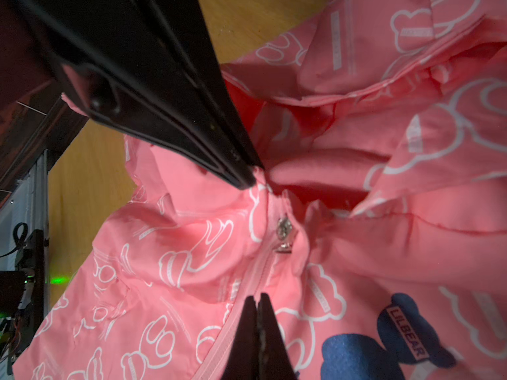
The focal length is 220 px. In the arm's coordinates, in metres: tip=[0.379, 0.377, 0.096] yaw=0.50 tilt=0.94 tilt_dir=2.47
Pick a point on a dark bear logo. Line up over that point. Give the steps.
Dark bear logo: pixel (356, 358)
Spot straight below the gripper: (282, 298)
Gap right in the image ~ 0.035 m
Gap up in the image ~ -0.024 m
Image right, in the arm's axes = (cos(yaw), sin(yaw)) = (cos(0.50), sin(0.50)) = (0.878, 0.479)
Image up, in the arm's axes = (-sin(yaw), cos(yaw)) = (-0.479, 0.878)
Move = gap right * image right + gap up * image up = 0.035 * (0.878, 0.479) + (-0.024) * (-0.479, 0.878) = (0.042, -0.004) m
Target = tip + move = (0.379, 0.377) + (0.042, -0.004) = (0.421, 0.373) m
Length of the move = sqrt(0.042**2 + (-0.004)**2) = 0.042 m
Lined up to begin with (within 0.02 m)? 0.042 >= 0.02, so no
